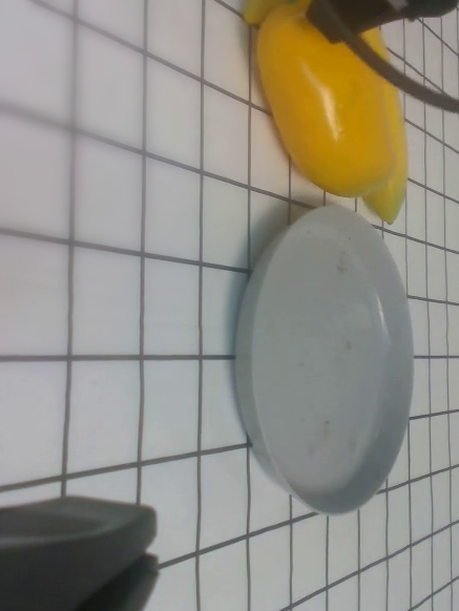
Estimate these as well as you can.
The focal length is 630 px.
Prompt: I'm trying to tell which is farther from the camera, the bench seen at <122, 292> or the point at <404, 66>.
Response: the point at <404, 66>

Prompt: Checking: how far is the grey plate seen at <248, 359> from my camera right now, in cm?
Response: approximately 33.8 cm

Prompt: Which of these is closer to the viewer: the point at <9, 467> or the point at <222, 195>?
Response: the point at <9, 467>

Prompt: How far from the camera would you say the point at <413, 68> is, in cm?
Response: approximately 56.2 cm

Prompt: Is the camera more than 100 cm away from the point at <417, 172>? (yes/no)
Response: no

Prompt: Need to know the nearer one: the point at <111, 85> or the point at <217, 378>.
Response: the point at <111, 85>

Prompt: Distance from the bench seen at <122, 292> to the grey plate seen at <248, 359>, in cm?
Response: approximately 8.2 cm

